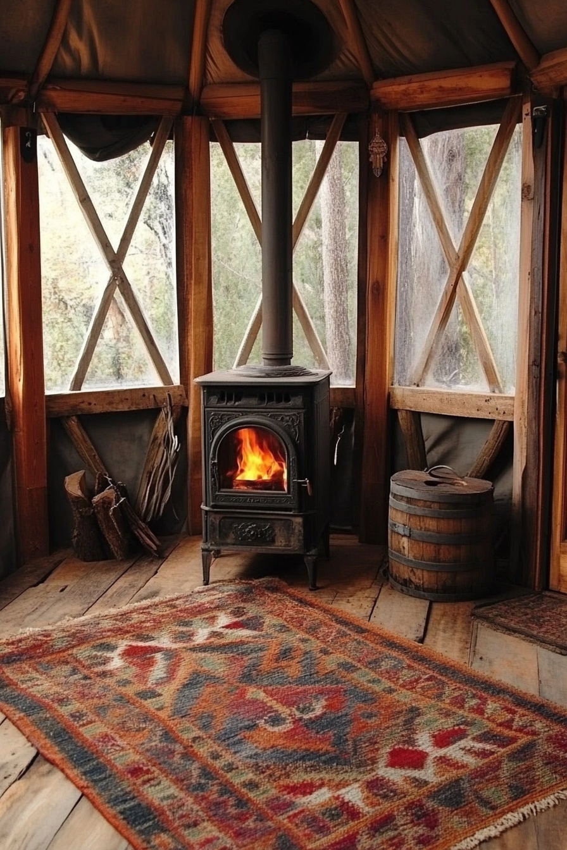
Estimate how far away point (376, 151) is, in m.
4.59
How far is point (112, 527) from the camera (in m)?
4.58
